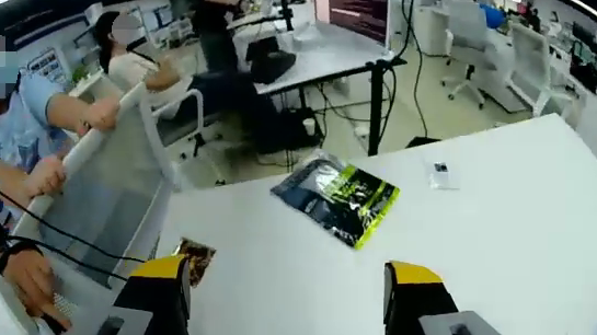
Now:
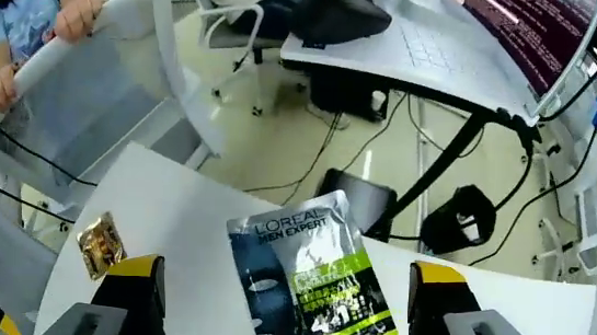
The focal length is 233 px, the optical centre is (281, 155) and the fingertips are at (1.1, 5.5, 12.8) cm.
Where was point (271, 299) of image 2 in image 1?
[320, 207]
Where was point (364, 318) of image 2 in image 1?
[374, 191]
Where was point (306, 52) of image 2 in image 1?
[268, 86]
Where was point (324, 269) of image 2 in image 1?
[335, 182]
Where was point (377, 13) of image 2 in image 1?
[286, 55]
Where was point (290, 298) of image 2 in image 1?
[329, 201]
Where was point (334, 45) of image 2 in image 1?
[278, 78]
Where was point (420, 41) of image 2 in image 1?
[316, 57]
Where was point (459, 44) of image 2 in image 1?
[335, 47]
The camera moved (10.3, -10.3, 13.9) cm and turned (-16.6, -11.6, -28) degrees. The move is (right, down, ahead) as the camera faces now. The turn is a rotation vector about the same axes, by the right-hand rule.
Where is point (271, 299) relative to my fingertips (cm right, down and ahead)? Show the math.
Same point in image 1: (320, 207)
Lens distortion: too large to triangulate
Estimated depth ≈ 16.8 cm
Right of the camera ≈ -0.8 cm
Down from the camera ≈ 12.1 cm
Offset = (right, down, depth) - fingertips = (-0.8, 12.1, 16.8) - (1.1, 5.5, 12.8) = (-1.9, 6.6, 4.0) cm
Between the fingers? no
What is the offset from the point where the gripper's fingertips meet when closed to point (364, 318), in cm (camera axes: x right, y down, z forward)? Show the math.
Same point in image 1: (374, 191)
Lens distortion: too large to triangulate
Estimated depth ≈ 15.5 cm
Right of the camera ≈ 7.2 cm
Down from the camera ≈ 14.0 cm
Offset = (right, down, depth) - fingertips = (7.2, 14.0, 15.5) - (1.1, 5.5, 12.8) = (6.1, 8.5, 2.7) cm
Between the fingers? no
